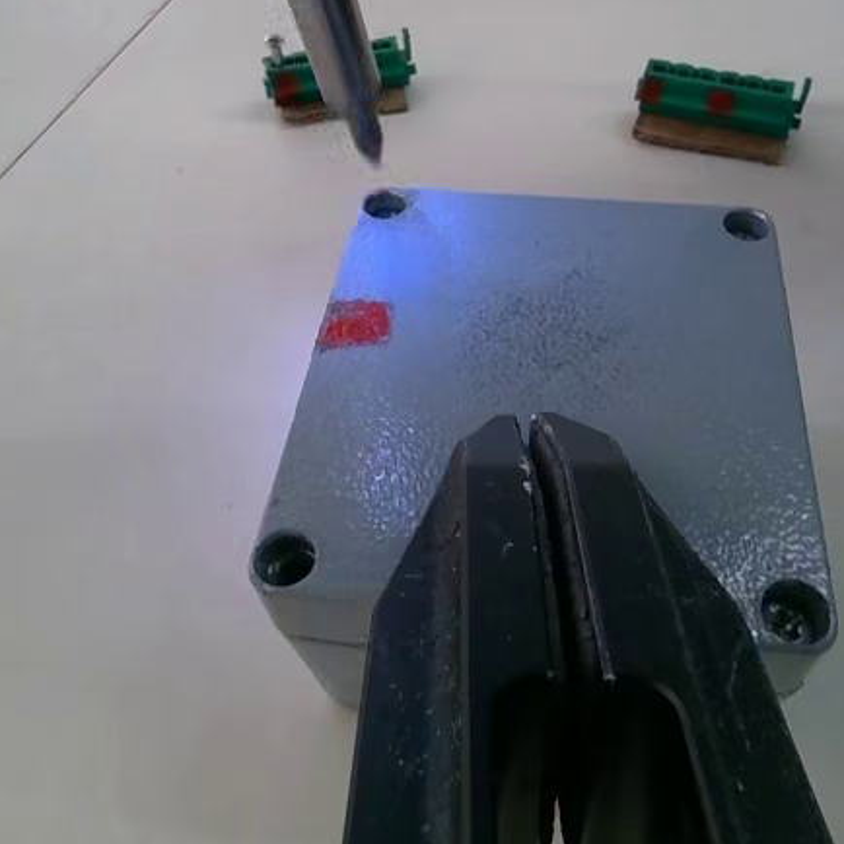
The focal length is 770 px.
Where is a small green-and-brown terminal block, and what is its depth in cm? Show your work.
Position in the image: (704, 109)
Endpoints: (638, 102), (800, 122)
Apparent size = sqrt((800 - 638)^2 + (122 - 102)^2) = 163 px
Physical size: about 4.6 cm
Depth = focal length * physical size / apparent size = 770 * 4.6 / 163 = 21.7 cm
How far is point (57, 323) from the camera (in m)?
0.191
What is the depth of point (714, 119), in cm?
21.9
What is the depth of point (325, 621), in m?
0.099
